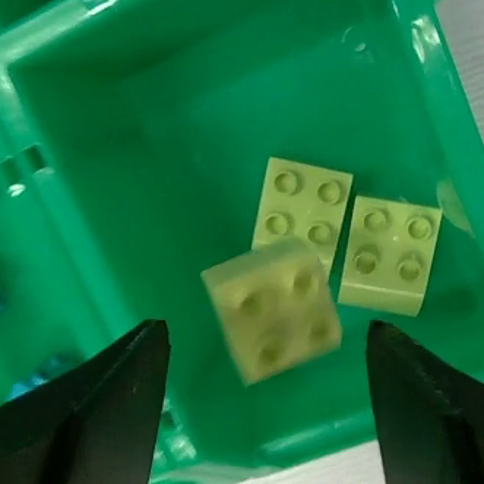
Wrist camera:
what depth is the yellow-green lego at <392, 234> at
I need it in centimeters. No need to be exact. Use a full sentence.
The distance between the lens and the yellow-green lego at <392, 234> is 21 centimeters.
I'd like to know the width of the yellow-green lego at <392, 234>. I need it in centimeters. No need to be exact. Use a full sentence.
Edge to edge, the yellow-green lego at <392, 234> spans 3 centimeters.
